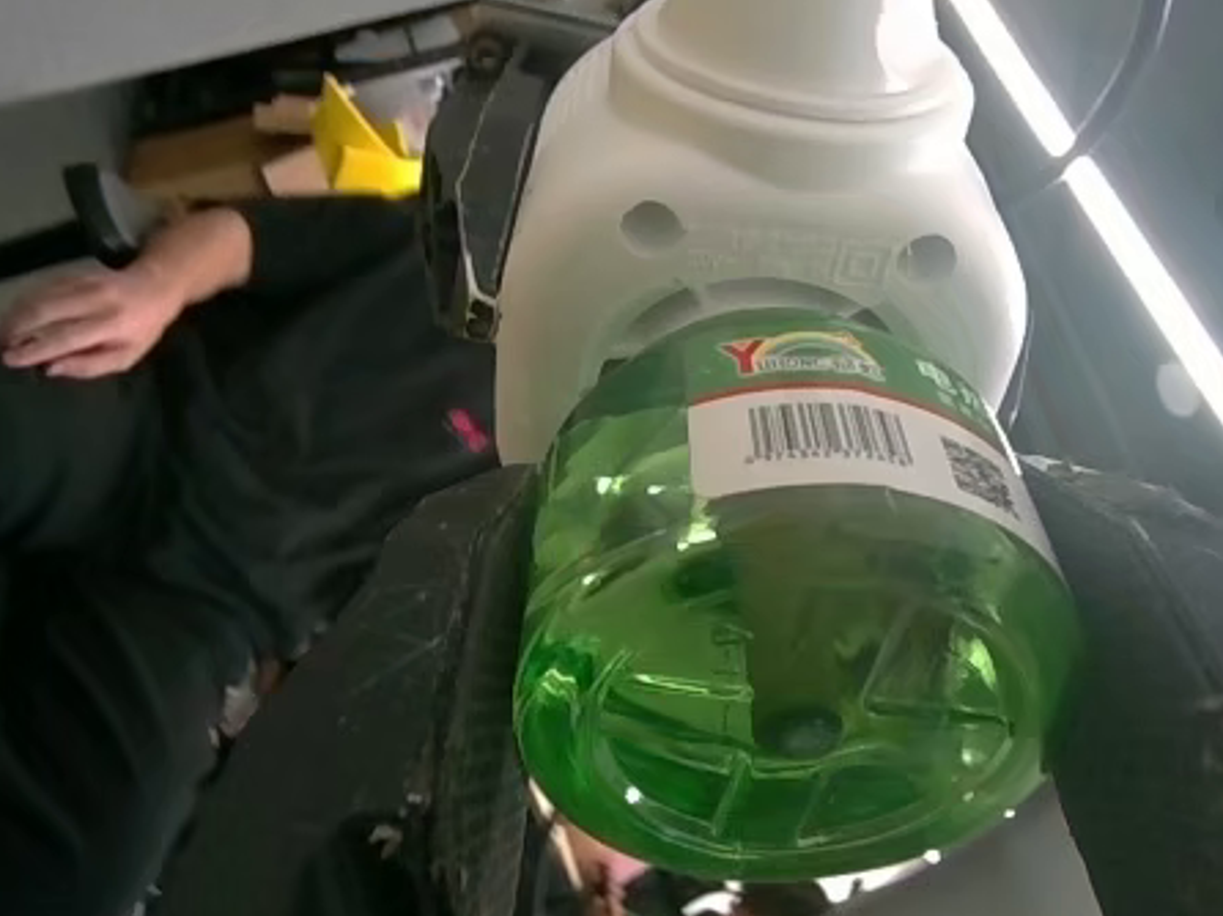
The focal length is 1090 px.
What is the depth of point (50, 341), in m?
0.88
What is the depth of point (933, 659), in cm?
7.8
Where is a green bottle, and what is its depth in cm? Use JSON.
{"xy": [802, 626], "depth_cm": 7.9}
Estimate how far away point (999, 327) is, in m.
0.11
